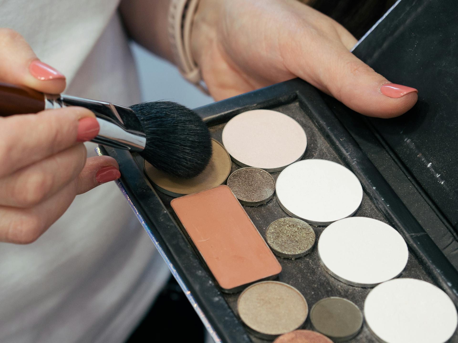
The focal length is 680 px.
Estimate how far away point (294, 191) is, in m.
0.361
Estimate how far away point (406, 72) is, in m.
0.375
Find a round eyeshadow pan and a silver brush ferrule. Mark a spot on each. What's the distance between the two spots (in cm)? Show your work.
Round eyeshadow pan: at (362, 251), depth ≈ 33.7 cm
Silver brush ferrule: at (108, 121), depth ≈ 31.6 cm
Gap in the image plane ≈ 13.7 cm
Depth gap = 33.7 - 31.6 = 2.1 cm
Total distance = sqrt(gap in the image plane^2 + depth gap^2) = sqrt(13.7^2 + 2.1^2) = 13.9 cm
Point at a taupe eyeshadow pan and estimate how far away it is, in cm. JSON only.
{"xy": [272, 309], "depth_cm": 31.5}
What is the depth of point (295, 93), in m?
0.396
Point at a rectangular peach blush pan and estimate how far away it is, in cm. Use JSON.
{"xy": [226, 238], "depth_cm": 33.4}
